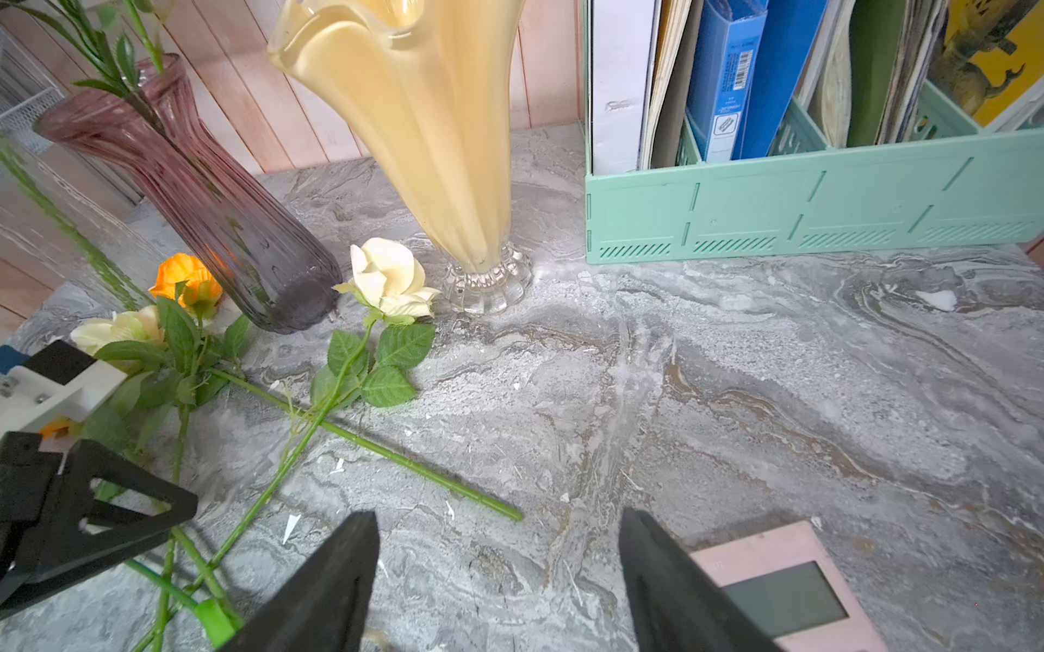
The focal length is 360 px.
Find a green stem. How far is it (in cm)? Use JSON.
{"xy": [248, 386], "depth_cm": 35.8}
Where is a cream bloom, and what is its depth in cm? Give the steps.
Position in the image: (386, 270)
Edge pixels: (351, 261), (434, 297)
Apparent size = √((434 - 351)² + (297 - 261)²) = 90 px
Real size ≈ 8.0 cm
Depth = focal length · real size / apparent size = 360 · 8.0 / 90 = 32.0 cm
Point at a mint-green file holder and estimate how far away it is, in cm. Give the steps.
Position in the image: (661, 207)
Edge pixels: (811, 119), (818, 252)
Apparent size = √((818 - 811)² + (252 - 119)²) = 133 px
Real size ≈ 9.9 cm
Depth = focal length · real size / apparent size = 360 · 9.9 / 133 = 26.8 cm
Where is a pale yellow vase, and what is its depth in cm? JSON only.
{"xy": [408, 64], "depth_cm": 17.0}
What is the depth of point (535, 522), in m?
0.243
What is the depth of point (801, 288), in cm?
29.5
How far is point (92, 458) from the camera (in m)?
0.226
